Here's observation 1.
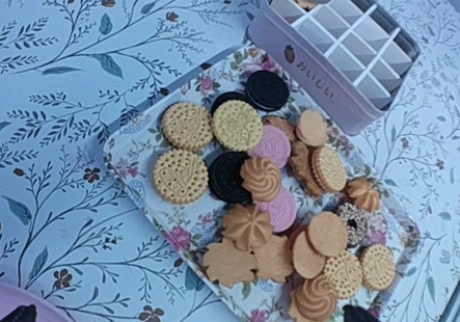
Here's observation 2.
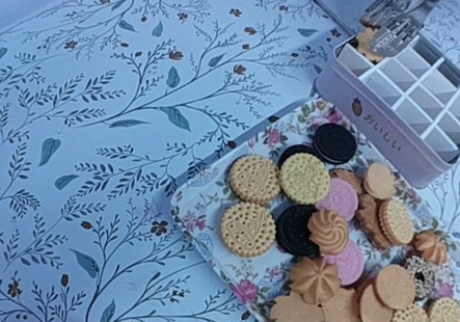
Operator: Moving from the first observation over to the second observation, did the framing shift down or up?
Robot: up
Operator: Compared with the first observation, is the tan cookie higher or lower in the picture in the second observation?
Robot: lower
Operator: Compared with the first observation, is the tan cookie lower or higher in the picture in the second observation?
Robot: lower
